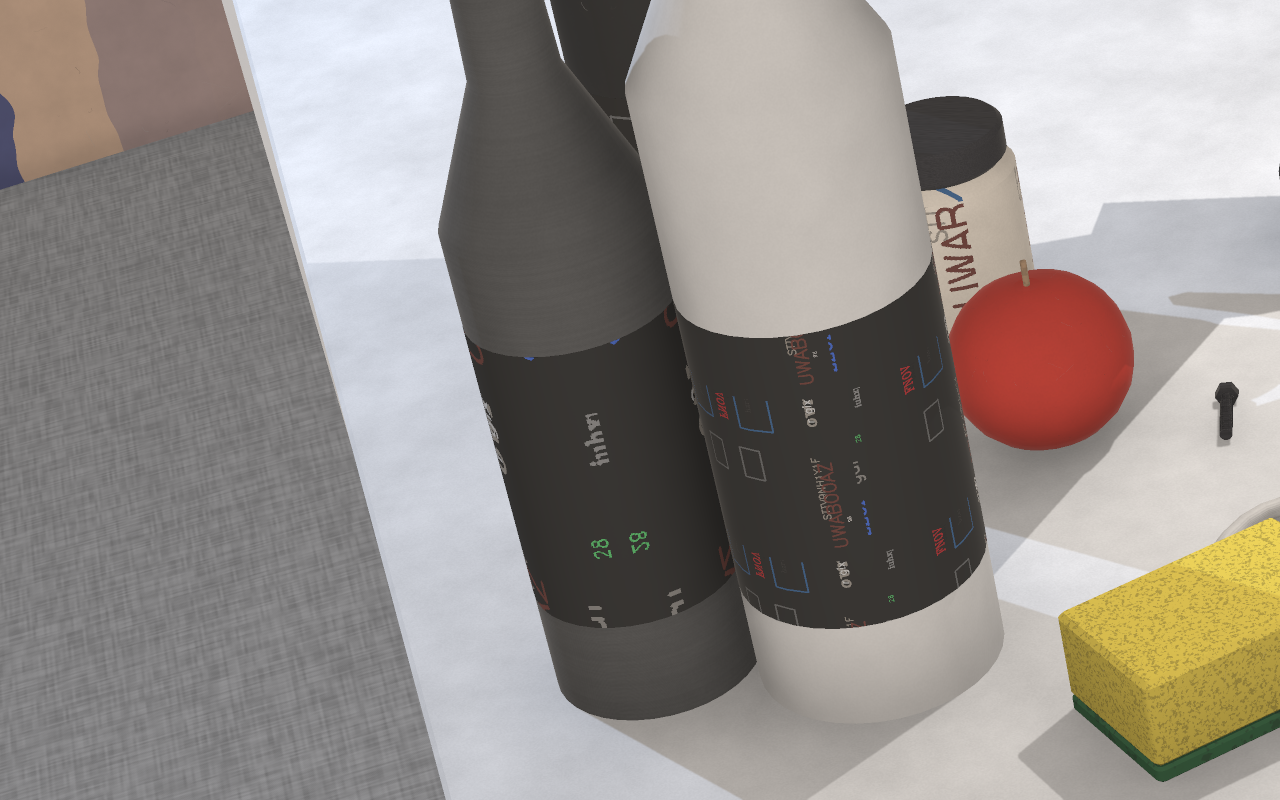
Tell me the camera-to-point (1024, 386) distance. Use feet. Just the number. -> 4.2
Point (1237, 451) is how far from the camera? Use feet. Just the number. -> 4.3
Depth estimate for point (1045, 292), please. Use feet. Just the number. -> 4.3
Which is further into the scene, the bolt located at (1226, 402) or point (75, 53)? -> point (75, 53)
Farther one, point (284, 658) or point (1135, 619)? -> point (284, 658)
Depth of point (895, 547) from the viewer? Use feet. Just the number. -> 3.8
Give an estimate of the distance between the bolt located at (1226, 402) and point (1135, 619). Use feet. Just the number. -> 0.6
